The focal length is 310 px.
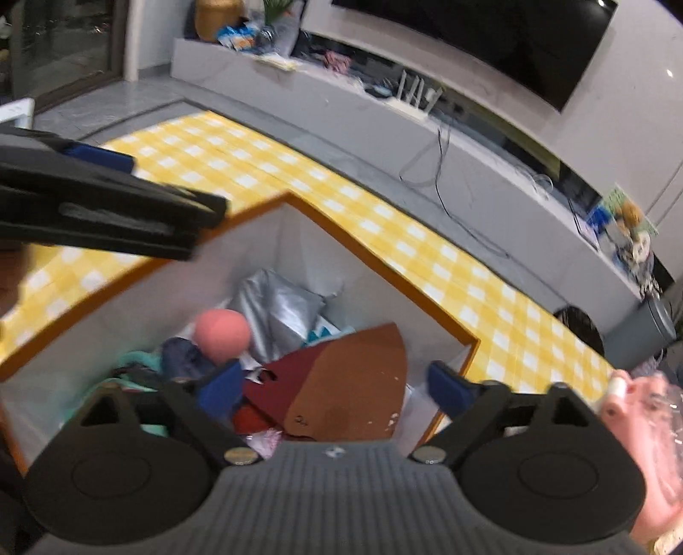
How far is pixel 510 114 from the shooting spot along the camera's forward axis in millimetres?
1107

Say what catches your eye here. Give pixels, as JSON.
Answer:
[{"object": "orange-rimmed box", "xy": [372, 252]}]

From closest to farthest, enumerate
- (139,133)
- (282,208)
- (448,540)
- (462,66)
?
1. (448,540)
2. (282,208)
3. (139,133)
4. (462,66)

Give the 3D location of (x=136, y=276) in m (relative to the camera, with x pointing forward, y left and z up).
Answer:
(0.183, 0.131, 0.007)

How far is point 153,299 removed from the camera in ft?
0.691

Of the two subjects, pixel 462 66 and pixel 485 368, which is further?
pixel 462 66

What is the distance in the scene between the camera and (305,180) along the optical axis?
1.584ft

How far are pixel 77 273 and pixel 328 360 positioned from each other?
0.289 meters

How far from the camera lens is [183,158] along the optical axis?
441 mm

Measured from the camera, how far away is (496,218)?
120.6cm

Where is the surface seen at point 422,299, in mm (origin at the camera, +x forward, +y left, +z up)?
(241, -67, -9)

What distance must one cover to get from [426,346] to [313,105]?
54.26 inches

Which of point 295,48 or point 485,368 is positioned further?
point 295,48

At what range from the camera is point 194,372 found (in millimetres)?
220

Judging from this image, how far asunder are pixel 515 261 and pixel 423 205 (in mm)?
482

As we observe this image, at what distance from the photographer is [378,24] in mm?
1114

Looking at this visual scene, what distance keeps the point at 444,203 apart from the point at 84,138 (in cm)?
167.8

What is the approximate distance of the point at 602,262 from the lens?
1020 millimetres
